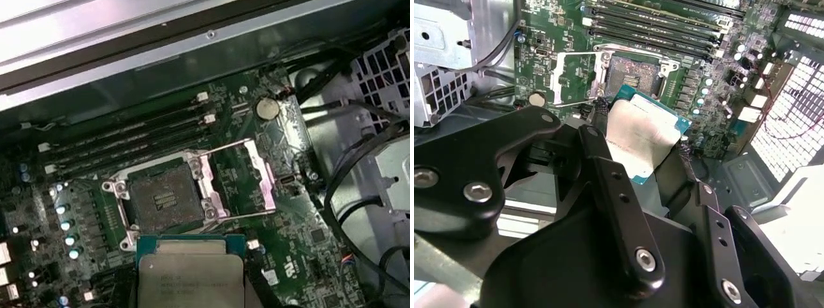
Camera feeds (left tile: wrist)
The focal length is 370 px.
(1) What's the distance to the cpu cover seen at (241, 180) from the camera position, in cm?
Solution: It's roughly 34.4cm from the lens.
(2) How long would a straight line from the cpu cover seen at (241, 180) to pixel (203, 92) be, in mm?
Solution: Around 88mm, point to point.
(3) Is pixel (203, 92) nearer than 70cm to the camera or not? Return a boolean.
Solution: true
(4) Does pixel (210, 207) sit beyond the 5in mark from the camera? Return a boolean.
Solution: true
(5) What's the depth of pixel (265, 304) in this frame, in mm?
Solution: Somewhere near 122mm.
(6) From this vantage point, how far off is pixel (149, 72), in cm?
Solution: Its depth is about 24.8cm.
